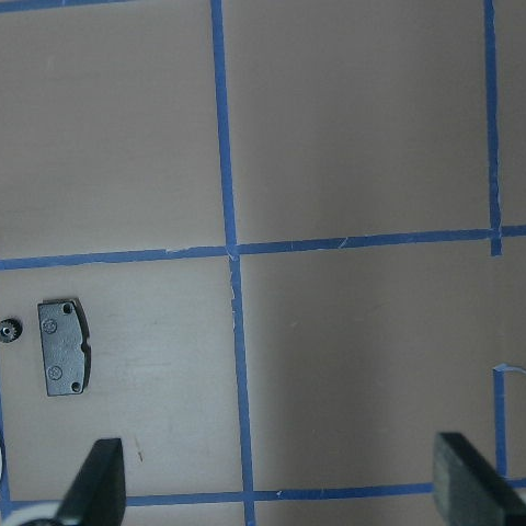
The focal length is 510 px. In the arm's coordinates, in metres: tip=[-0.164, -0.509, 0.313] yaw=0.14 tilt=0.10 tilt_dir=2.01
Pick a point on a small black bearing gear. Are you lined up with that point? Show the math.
Small black bearing gear: pixel (9, 329)
Going straight down, the gripper lands at: (261, 319)
Gap right in the picture ~ -0.238 m
Gap up in the picture ~ -0.005 m
Picture right, in the arm's axes = (cos(yaw), sin(yaw)) = (cos(0.14), sin(0.14)) = (0.990, 0.140)
Picture up, in the arm's axes = (-sin(yaw), cos(yaw)) = (-0.140, 0.990)
Move = gap right * picture right + gap up * picture up = -0.238 * (0.990, 0.140) + (-0.005) * (-0.140, 0.990) = (-0.235, -0.038) m
New position = tip + move = (-0.164, -0.509) + (-0.235, -0.038) = (-0.399, -0.547) m
Distance to move = sqrt((-0.235)**2 + (-0.038)**2) = 0.238 m
Lined up (within 0.02 m)? 0.238 >= 0.02, so no
